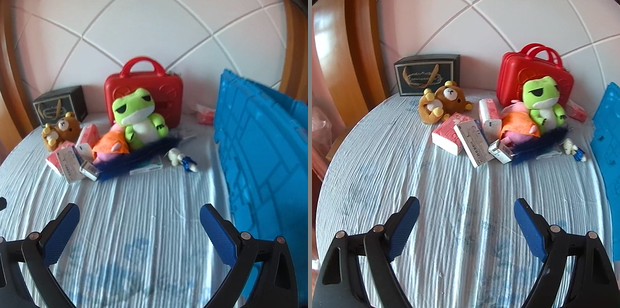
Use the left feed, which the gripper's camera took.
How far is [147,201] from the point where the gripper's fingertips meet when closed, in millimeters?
255

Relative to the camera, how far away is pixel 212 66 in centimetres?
55.4

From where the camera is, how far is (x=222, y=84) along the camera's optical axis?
35.5 centimetres

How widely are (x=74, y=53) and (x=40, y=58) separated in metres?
0.223

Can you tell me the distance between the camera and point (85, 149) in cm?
41.2

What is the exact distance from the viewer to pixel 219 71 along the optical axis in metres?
0.566

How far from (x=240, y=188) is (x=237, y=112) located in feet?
0.538

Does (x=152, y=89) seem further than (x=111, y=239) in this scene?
Yes

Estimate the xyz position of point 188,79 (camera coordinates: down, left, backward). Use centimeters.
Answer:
(-34.9, -16.3, -60.7)

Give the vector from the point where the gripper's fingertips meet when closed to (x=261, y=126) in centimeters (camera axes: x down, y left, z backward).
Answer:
(-8.9, -19.0, -6.4)

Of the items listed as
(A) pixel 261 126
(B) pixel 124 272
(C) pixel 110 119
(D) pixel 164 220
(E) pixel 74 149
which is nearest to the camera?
(A) pixel 261 126

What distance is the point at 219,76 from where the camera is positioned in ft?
1.905

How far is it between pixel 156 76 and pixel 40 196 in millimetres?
558

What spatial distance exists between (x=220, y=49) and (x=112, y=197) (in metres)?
0.739

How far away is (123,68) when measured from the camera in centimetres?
44.1

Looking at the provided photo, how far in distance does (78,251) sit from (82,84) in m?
0.710

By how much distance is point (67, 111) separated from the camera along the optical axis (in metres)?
0.585

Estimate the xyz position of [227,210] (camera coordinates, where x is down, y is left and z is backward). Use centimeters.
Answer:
(15.1, -20.6, -34.3)

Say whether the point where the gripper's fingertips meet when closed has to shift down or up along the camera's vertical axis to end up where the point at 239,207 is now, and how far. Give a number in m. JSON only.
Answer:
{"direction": "down", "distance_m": 0.061}

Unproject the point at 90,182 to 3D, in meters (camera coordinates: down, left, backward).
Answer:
(0.085, 0.189, -0.403)

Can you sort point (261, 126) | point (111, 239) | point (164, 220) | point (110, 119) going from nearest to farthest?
point (261, 126) < point (111, 239) < point (164, 220) < point (110, 119)

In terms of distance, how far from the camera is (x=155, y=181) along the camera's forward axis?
0.416 metres

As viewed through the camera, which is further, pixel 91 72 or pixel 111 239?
pixel 91 72

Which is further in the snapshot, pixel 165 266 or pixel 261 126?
pixel 165 266

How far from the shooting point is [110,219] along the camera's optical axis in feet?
1.064

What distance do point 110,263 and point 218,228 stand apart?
28.6 centimetres

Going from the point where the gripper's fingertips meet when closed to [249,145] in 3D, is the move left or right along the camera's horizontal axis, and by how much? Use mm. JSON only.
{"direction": "right", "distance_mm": 190}
